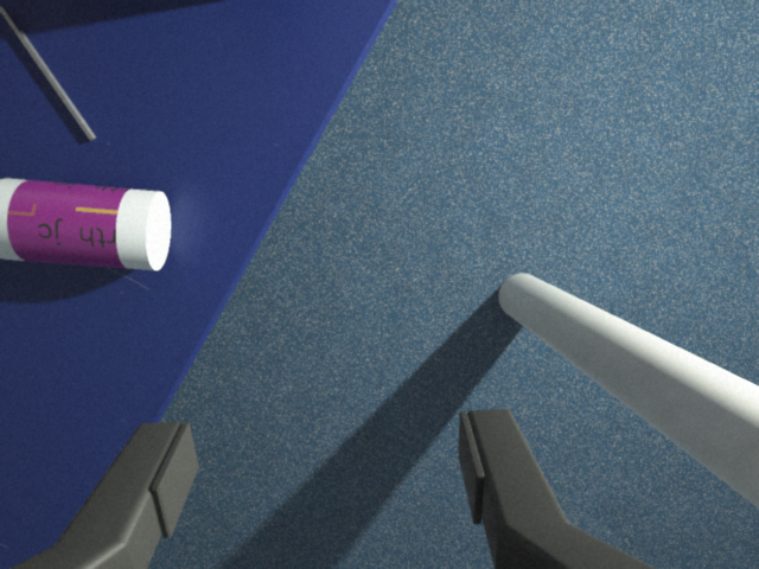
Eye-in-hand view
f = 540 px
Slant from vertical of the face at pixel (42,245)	62°
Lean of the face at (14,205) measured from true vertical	64°
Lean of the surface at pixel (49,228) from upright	90°
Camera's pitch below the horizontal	78°
